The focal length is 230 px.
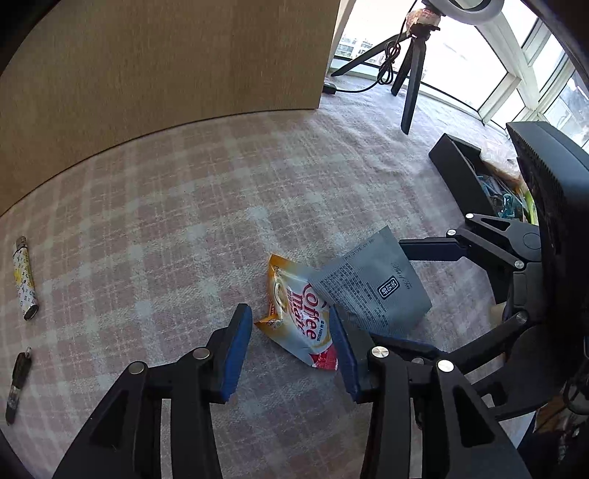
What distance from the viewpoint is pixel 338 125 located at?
0.232 metres

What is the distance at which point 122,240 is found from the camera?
12.9 centimetres

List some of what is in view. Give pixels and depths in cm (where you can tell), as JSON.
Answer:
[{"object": "wooden board", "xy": [165, 62]}, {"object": "patterned lighter", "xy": [24, 278]}, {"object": "black container", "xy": [460, 173], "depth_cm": 21.8}, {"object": "black pen", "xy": [16, 383]}, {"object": "grey tea packet", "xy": [371, 283], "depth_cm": 14.2}, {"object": "tripod", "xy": [415, 67]}]

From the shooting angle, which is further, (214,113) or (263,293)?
(214,113)

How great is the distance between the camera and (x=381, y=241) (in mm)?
152

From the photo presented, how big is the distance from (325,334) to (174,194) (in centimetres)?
14.5

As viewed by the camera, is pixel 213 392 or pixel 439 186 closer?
pixel 213 392

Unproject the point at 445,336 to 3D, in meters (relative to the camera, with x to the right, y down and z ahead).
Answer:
(0.136, 0.075, 0.154)

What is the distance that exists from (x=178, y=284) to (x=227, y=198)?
2.84 inches

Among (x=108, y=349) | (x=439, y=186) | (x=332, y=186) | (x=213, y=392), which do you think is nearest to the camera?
(x=213, y=392)

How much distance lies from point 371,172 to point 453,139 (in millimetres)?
162

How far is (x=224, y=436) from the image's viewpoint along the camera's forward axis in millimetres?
96

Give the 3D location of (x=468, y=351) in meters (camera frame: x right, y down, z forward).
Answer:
(0.086, 0.049, 0.076)

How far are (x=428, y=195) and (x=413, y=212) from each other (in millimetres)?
47

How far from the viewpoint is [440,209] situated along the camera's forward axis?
0.713 feet

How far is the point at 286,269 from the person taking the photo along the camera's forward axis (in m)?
0.141

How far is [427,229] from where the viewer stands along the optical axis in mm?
197

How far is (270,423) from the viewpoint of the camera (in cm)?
10.6
